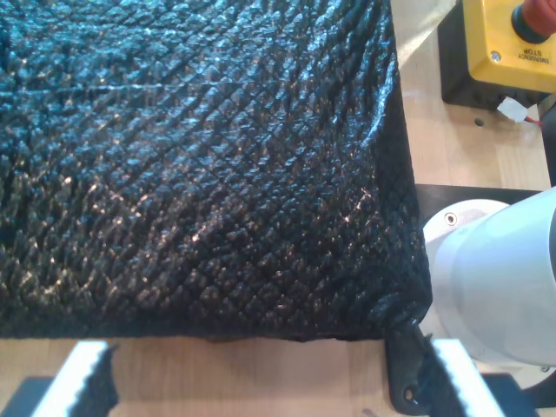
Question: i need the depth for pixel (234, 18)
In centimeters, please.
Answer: 26.7 cm.

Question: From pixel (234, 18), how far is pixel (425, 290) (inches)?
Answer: 6.4 in.

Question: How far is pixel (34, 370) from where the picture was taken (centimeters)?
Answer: 28.1 cm.

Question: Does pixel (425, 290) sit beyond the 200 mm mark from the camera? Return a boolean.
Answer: True

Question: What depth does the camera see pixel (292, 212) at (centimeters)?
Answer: 23.2 cm.

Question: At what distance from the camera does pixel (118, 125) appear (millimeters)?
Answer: 229 mm.

